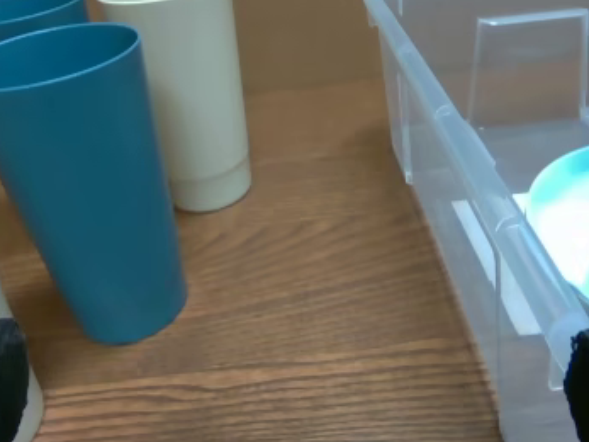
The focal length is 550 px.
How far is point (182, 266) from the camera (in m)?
0.375
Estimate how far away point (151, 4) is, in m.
0.333
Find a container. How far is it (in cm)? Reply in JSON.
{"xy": [494, 33], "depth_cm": 43.6}
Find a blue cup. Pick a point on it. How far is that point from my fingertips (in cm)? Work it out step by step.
Where the fingertips would meet: pixel (296, 348), depth ≈ 9.5 cm
Blue cup: pixel (50, 89), depth ≈ 23.1 cm
Ahead = object depth - fingertip depth = 23.1 - 9.5 = 13.6 cm
Right of the fingertips ≈ -10.5 cm
Down from the fingertips ≈ -6.1 cm
Distance = √(ahead² + right² + down²) = √(13.6² + (-10.5)² + (-6.1)²) = 18.2 cm
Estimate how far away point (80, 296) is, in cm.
30.2
